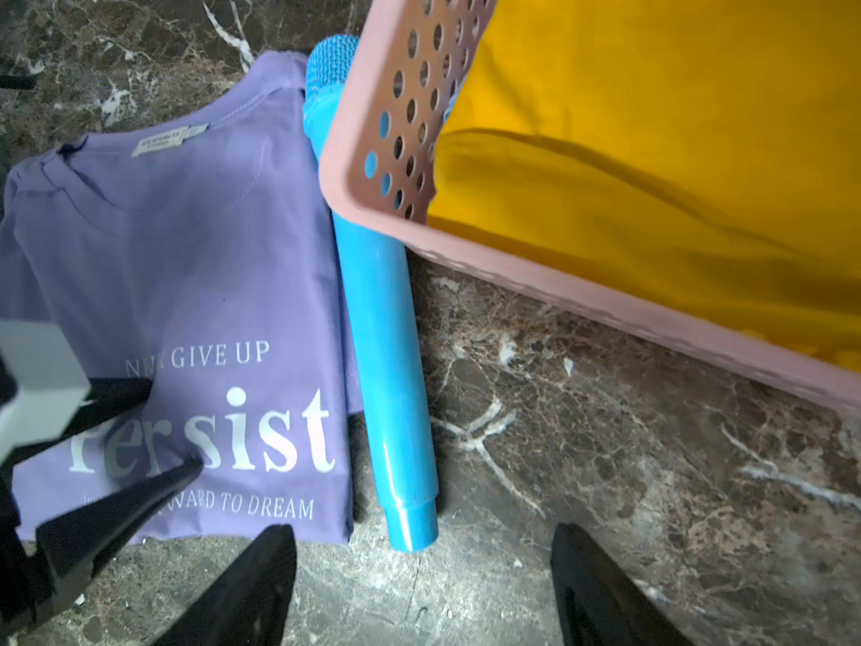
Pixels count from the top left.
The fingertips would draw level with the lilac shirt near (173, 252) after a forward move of 0.161 m.
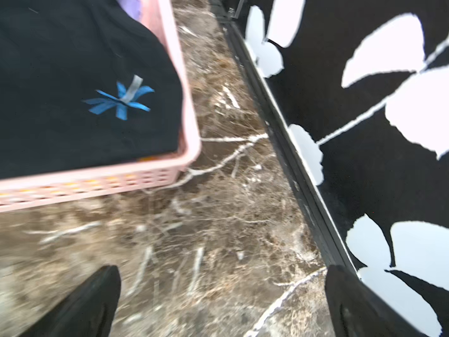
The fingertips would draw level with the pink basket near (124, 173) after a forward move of 0.073 m.
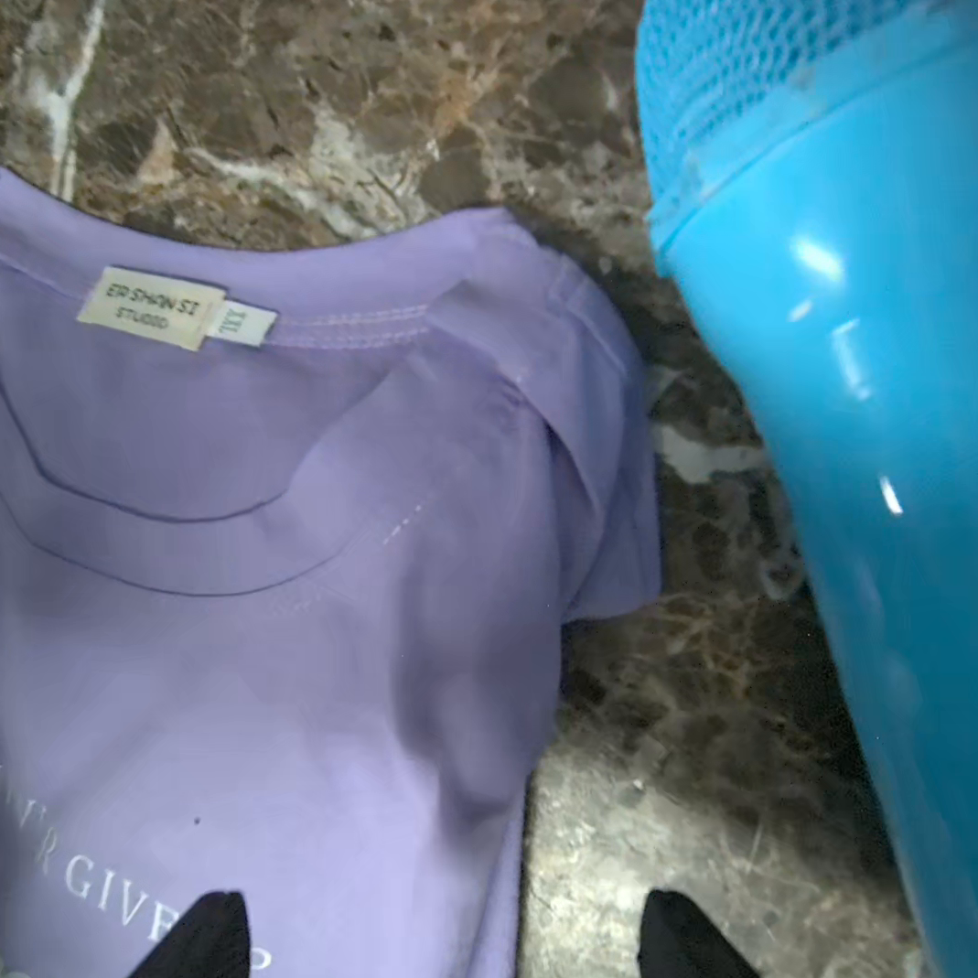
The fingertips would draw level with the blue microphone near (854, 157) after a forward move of 0.022 m.
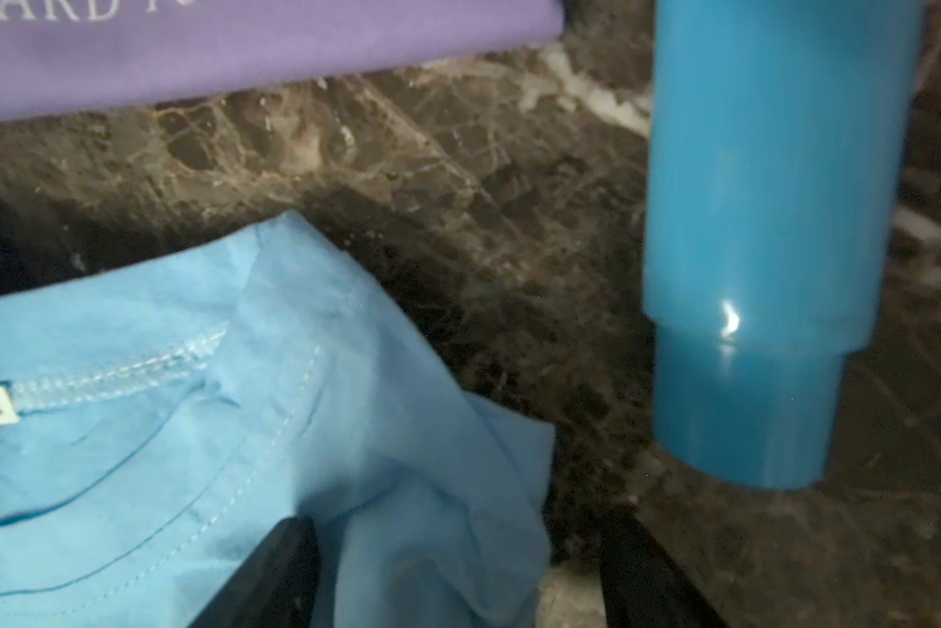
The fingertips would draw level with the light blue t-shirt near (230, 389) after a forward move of 0.015 m.
